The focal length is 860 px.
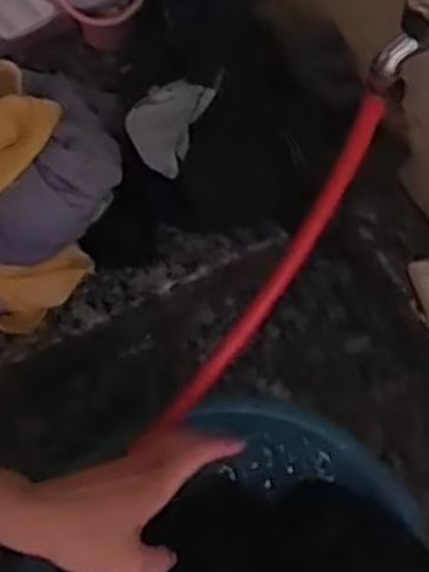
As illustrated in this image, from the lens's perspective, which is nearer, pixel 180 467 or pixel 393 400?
pixel 180 467

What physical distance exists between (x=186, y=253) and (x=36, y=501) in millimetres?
300

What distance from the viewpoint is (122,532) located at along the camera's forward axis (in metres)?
0.600

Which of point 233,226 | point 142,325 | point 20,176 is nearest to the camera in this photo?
point 20,176

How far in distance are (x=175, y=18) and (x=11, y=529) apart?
0.469 metres

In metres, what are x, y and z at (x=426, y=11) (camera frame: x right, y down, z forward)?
(0.139, -0.180, 0.543)

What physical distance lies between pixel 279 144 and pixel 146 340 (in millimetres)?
288

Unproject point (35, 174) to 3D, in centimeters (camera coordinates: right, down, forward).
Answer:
(-13.2, -8.3, 62.8)

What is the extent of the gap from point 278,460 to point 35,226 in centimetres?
30.7

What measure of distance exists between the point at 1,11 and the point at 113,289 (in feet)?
1.045

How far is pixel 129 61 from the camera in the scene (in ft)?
2.824

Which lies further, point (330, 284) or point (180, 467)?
point (330, 284)

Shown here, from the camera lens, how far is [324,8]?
0.921 meters

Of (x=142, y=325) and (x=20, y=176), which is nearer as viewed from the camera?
(x=20, y=176)

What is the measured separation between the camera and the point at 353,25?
0.925m

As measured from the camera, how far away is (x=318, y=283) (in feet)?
3.185

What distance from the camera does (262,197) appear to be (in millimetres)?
728

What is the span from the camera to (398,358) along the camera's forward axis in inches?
36.77

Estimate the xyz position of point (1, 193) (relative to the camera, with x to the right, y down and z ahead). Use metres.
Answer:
(-0.155, -0.068, 0.623)

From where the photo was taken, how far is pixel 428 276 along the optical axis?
0.755 meters

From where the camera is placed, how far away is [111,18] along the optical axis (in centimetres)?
81.5

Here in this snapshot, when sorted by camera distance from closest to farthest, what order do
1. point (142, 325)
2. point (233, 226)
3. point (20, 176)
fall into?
1. point (20, 176)
2. point (233, 226)
3. point (142, 325)

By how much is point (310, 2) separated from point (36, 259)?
453mm
